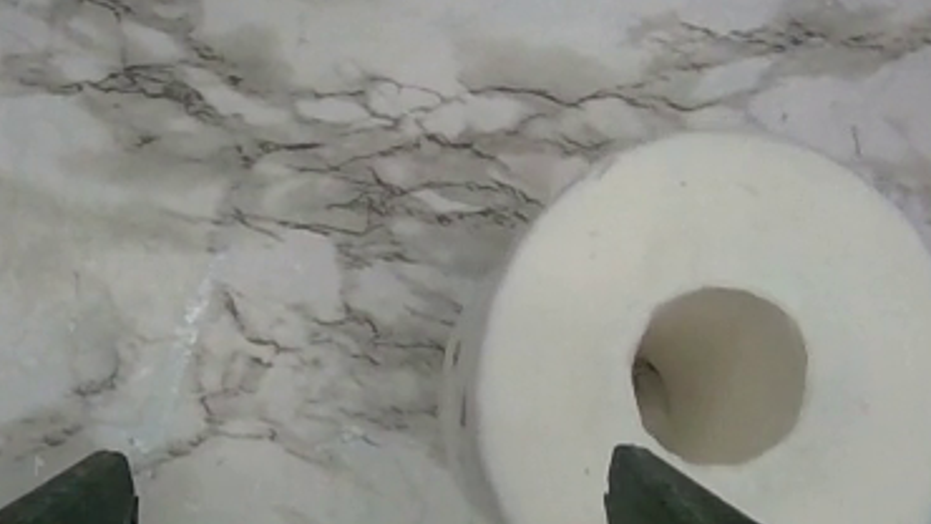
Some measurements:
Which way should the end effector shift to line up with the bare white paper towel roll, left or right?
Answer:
Right
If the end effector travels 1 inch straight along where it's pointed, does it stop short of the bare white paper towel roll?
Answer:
Yes
